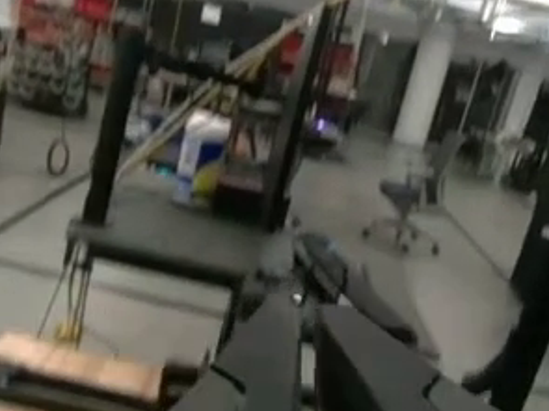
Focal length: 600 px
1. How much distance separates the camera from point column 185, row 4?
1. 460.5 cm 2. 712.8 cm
1. 460.5 cm
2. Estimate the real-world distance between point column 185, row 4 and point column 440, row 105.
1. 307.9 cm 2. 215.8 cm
2. 215.8 cm
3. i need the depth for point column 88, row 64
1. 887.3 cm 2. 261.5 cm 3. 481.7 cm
3. 481.7 cm
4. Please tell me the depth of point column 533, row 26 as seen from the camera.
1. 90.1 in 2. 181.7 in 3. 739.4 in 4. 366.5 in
2. 181.7 in
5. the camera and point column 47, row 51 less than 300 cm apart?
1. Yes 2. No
2. No
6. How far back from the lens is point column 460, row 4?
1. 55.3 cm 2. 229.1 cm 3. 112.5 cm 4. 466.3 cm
4. 466.3 cm
